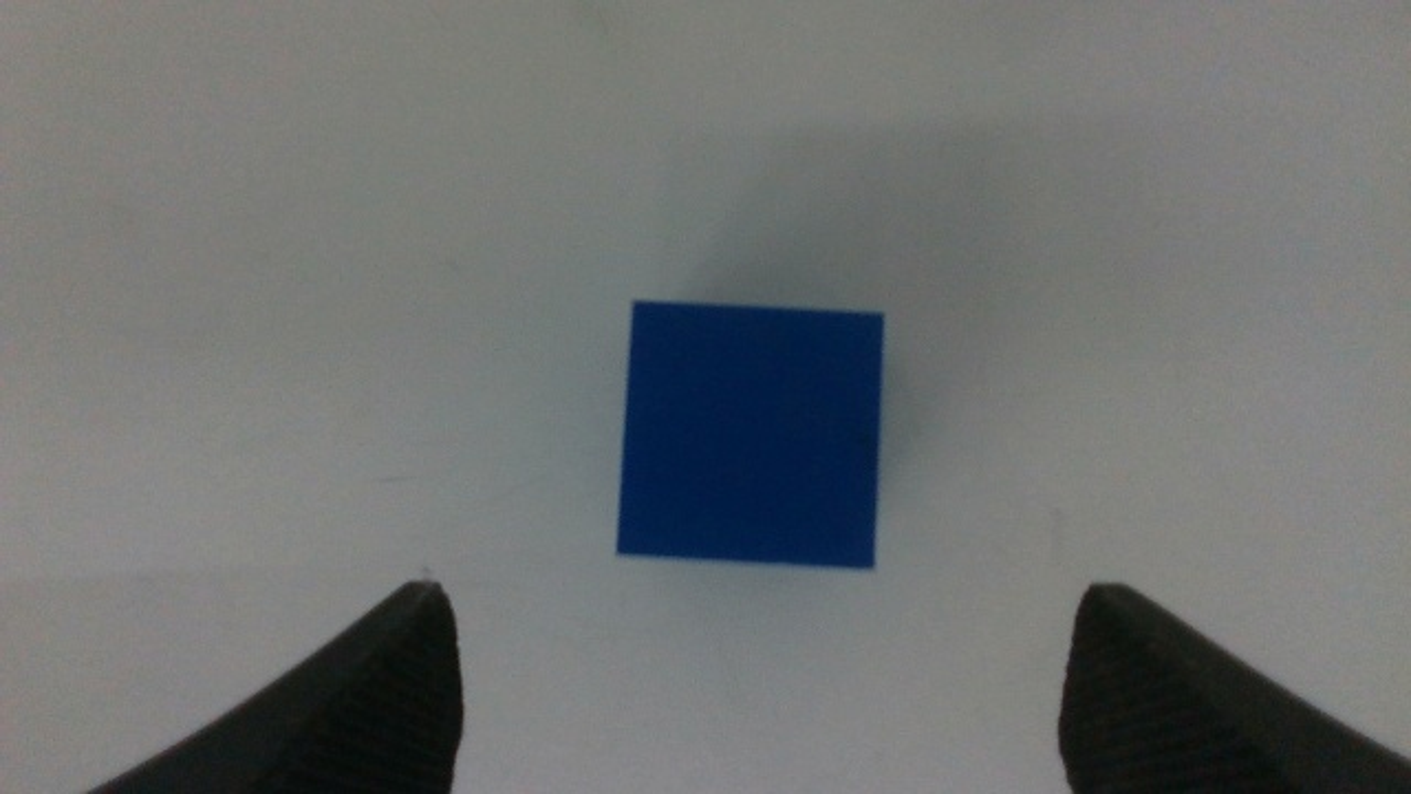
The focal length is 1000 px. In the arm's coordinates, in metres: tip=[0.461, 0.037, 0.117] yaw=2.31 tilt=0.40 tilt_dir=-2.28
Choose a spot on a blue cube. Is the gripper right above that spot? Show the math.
Blue cube: pixel (750, 433)
Spot straight below the gripper: (760, 580)
Error right in the image ≈ -0.002 m
Error up in the image ≈ 0.028 m
Image right, in the arm's axes = (cos(yaw), sin(yaw)) = (cos(2.31), sin(2.31)) = (-0.674, 0.739)
Image up, in the arm's axes = (-sin(yaw), cos(yaw)) = (-0.739, -0.674)
Move = error right · image right + error up · image up = -0.002 · (-0.674, 0.739) + 0.028 · (-0.739, -0.674) = (-0.019, -0.020) m
Target = tip + move = (0.461, 0.037) + (-0.019, -0.020) = (0.442, 0.017) m
Distance to move = √((-0.019)² + (-0.020)²) = 0.028 m
Lined up (within 0.02 m)? 0.028 ≥ 0.02, so no
